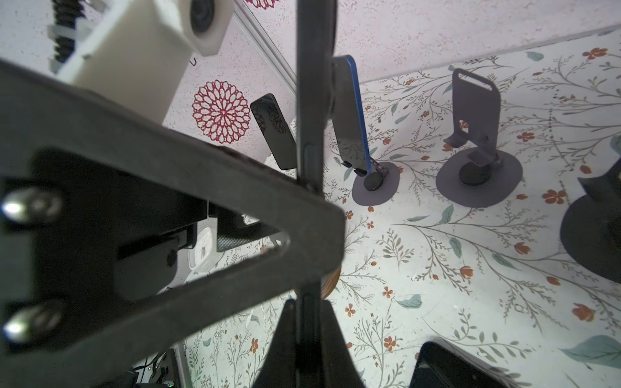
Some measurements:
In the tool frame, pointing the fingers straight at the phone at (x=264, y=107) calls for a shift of 9 centimeters to the left and 3 centimeters up.
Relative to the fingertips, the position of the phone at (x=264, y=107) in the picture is higher.
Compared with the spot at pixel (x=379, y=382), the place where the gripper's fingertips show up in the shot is higher.
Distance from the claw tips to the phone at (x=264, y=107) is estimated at 39 centimeters.
